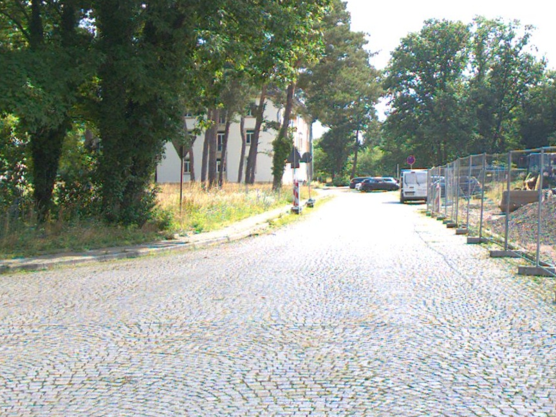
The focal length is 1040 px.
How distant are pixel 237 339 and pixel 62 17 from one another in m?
19.5

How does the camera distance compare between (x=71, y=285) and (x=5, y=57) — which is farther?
(x=5, y=57)

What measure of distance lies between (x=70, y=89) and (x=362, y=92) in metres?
51.7

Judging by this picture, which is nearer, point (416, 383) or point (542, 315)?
point (416, 383)

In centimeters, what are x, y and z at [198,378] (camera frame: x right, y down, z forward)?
(-62, 127, 820)

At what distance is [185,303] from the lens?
1316 cm

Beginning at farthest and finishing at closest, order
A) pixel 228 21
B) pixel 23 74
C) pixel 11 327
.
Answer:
pixel 228 21 → pixel 23 74 → pixel 11 327

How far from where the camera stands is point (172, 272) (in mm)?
18036

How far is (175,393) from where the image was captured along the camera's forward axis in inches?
306

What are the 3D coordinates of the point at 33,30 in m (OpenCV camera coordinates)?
(-6.44, -4.47, 27.58)

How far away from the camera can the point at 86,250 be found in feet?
77.4

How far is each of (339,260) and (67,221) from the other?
32.8ft

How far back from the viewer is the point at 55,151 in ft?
93.5

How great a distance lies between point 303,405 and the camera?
734 cm

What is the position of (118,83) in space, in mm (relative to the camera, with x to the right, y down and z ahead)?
(-4023, -3005, 26212)

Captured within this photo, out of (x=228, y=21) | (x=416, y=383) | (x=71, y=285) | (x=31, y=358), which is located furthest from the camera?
(x=228, y=21)

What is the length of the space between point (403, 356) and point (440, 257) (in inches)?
426

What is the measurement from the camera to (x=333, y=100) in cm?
7515

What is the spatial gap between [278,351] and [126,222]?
60.6 ft

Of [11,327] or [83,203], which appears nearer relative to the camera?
[11,327]

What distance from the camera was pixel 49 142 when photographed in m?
28.2

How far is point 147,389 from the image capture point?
26.0 feet

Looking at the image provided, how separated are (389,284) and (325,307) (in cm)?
282
